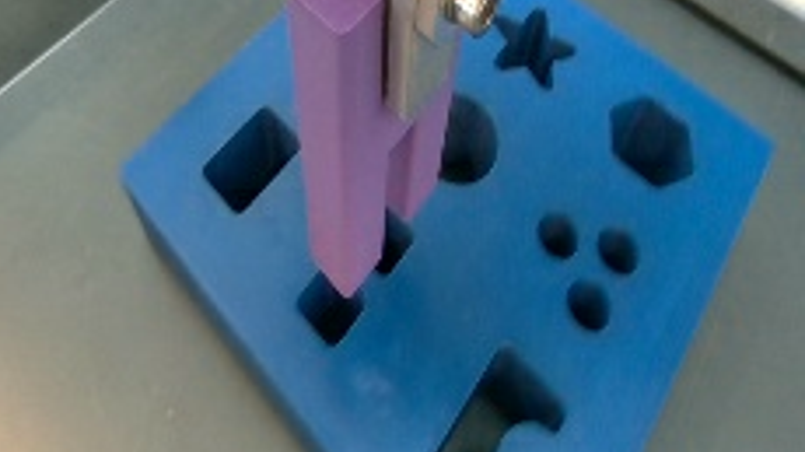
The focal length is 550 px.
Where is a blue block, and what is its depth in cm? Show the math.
Location: (568, 303)
Edge pixels: (298, 429), (671, 73)
Size in the image = sqrt((671 - 298)**2 + (429 - 73)**2) = 516 px
Real size ~ 23.0 cm
Distance from the camera = focal length * real size / size in the image = 550 * 23.0 / 516 = 24.5 cm
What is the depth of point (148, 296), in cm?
28.4
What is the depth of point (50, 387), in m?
0.263
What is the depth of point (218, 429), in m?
0.255
